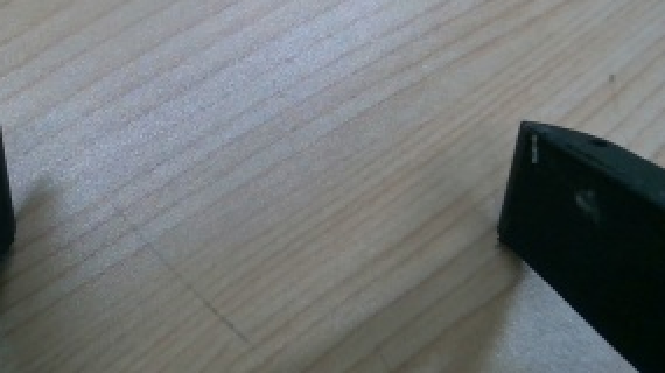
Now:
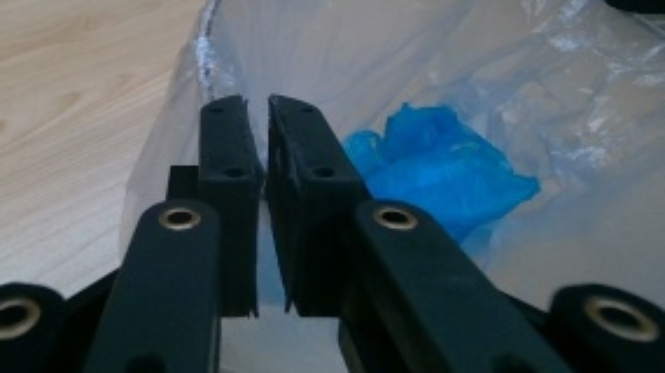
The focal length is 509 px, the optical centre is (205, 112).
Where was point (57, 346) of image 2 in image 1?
on the gripper
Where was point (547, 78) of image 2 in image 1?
out of view
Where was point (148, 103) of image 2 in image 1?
out of view
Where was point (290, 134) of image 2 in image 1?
on the gripper
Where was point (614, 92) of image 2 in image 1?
out of view
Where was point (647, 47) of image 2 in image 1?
out of view
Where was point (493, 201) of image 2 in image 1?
out of view
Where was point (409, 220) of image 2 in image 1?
on the gripper
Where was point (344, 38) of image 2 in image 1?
out of view
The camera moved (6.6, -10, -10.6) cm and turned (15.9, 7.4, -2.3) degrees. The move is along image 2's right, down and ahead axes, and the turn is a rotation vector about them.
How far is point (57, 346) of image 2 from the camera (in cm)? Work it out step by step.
Same point in image 1: it moves with the camera, so can't triangulate
Depth by eye: about 5.5 cm
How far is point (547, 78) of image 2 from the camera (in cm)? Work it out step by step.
Same point in image 1: out of view, so can't triangulate
Depth by eye: about 19.7 cm
